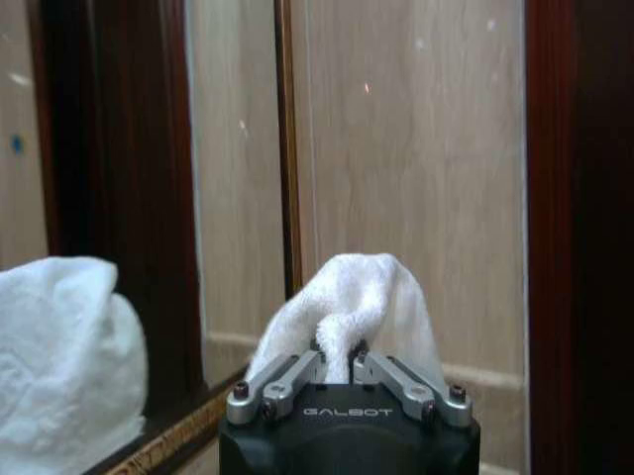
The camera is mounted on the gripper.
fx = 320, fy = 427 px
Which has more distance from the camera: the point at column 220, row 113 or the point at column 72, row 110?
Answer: point at column 72, row 110
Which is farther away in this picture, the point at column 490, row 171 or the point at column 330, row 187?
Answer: point at column 330, row 187
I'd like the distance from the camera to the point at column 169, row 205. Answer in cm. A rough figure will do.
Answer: 85
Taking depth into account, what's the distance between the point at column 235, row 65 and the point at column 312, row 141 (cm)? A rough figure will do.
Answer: 24
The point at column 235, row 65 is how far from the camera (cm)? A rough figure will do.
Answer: 73
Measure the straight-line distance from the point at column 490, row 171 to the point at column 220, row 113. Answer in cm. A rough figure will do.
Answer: 58
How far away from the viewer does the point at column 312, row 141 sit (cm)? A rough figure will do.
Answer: 67
